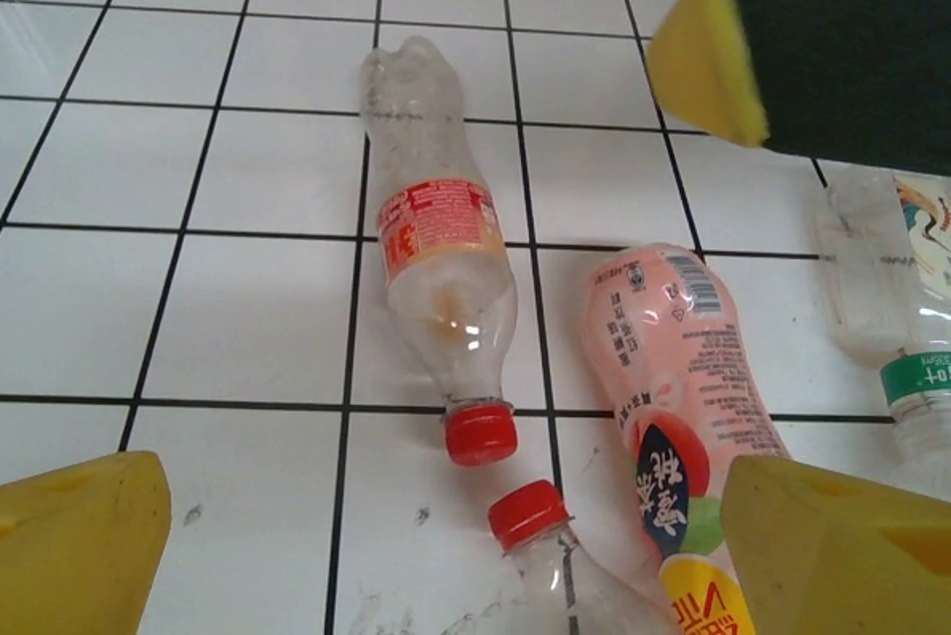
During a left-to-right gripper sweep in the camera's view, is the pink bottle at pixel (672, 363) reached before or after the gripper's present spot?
after
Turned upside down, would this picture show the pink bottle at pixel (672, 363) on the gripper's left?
yes
